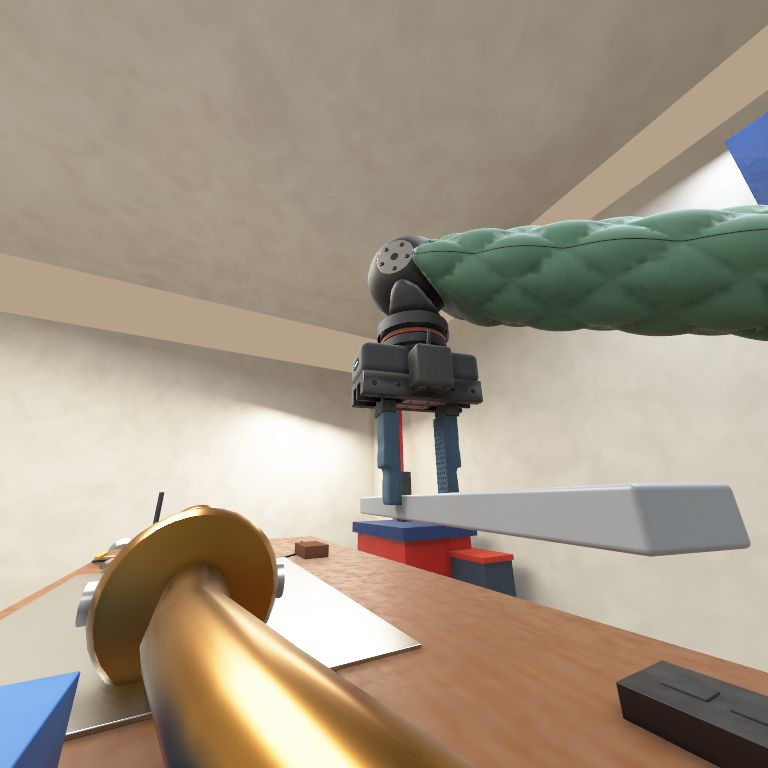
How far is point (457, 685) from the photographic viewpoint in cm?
52.5

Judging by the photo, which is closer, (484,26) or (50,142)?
(484,26)

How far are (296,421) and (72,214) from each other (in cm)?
353.8

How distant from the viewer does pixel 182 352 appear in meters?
4.566

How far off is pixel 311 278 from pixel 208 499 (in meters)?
3.291

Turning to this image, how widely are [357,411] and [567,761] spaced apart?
5251mm

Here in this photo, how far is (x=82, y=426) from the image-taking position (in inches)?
150.29

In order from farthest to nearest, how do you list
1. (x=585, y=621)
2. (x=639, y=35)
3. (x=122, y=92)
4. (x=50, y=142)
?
(x=50, y=142) → (x=122, y=92) → (x=639, y=35) → (x=585, y=621)

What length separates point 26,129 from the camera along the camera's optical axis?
2.783m

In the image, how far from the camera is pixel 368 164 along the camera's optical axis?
122.75 inches

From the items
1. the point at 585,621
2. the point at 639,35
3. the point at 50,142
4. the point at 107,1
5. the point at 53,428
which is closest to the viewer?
the point at 585,621

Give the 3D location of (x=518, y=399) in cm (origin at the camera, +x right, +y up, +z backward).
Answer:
(125.1, -14.4, -302.0)

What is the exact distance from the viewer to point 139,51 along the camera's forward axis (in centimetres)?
231.4

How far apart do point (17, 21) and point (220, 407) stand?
12.012 feet

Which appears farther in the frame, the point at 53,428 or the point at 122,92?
the point at 53,428

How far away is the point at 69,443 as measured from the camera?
3.718m

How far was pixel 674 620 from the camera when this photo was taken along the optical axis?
6.047 feet

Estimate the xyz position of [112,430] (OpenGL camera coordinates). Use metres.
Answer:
(-3.292, -0.564, -3.937)

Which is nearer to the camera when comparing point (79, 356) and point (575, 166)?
point (575, 166)

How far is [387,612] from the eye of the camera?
871 millimetres

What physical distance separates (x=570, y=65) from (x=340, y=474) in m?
5.092

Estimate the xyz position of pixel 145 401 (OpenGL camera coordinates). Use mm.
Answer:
(-3074, -226, -4185)

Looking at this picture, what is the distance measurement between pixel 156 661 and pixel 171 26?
11.469 feet
